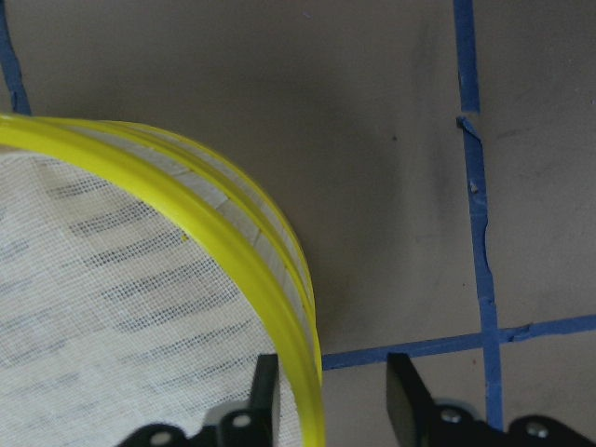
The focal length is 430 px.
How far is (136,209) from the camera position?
0.177 metres

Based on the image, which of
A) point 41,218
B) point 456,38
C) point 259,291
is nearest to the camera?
point 259,291

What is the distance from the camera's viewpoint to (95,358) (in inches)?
7.68

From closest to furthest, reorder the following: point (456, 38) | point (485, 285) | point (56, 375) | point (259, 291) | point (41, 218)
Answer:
point (259, 291), point (41, 218), point (56, 375), point (456, 38), point (485, 285)

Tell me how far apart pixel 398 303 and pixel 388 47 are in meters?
0.143

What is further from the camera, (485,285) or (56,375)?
(485,285)

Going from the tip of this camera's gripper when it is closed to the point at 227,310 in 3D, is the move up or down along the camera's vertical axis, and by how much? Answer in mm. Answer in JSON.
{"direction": "up", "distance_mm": 19}

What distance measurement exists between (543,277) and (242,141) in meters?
0.190

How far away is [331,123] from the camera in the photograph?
9.28 inches

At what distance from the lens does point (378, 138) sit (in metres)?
0.237

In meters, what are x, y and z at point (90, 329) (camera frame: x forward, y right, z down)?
(0.191, -0.092, 0.047)

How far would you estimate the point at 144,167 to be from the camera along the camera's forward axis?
0.140 metres

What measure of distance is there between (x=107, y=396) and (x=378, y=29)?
0.225m

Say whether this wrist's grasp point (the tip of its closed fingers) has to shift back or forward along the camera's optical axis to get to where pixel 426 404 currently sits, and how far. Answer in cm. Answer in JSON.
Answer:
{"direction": "back", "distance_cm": 4.1}

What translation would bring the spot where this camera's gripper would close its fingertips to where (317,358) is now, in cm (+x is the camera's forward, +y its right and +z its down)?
(2.1, -0.5, -0.1)

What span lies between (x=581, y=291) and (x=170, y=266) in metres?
0.233

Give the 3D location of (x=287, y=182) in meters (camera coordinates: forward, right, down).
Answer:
(0.242, -0.007, -0.023)

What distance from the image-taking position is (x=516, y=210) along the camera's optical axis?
9.66 inches

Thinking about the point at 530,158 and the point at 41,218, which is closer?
the point at 41,218

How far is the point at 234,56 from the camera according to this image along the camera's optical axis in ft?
0.751

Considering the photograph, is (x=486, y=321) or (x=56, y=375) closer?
(x=56, y=375)

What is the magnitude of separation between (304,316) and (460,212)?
0.406 ft

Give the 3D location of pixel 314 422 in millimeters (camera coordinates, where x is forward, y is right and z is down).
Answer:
(155, 5, 71)

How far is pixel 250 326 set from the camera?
189 mm

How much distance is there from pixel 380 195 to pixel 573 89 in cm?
11.7

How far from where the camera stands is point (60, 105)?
23.4 centimetres

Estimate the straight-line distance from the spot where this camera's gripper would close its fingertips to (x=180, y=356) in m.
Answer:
0.074
